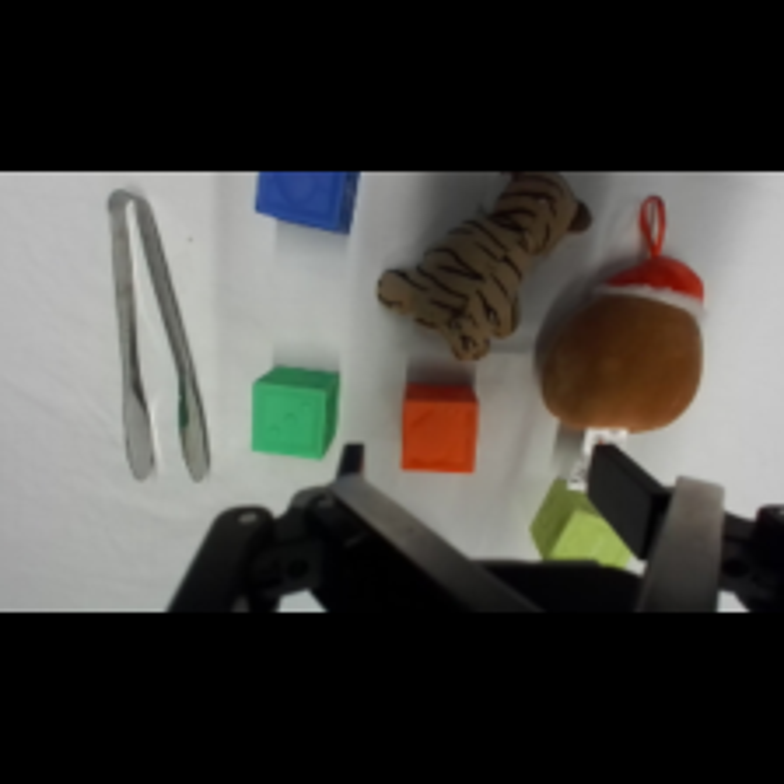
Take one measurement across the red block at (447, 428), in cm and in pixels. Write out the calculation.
Actual size ~ 5.3 cm
Edge pixels: (404, 428), (477, 428)
Apparent size = 477 - 404 = 73 px
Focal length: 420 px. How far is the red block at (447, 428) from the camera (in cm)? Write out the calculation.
Depth = focal length * actual size / apparent size = 420 * 5.3 / 73 = 30.5 cm
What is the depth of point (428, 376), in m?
0.351
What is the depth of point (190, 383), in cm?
36.5
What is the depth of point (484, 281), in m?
0.262
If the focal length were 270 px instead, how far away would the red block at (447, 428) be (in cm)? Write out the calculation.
Depth = focal length * actual size / apparent size = 270 * 5.3 / 73 = 19.6 cm
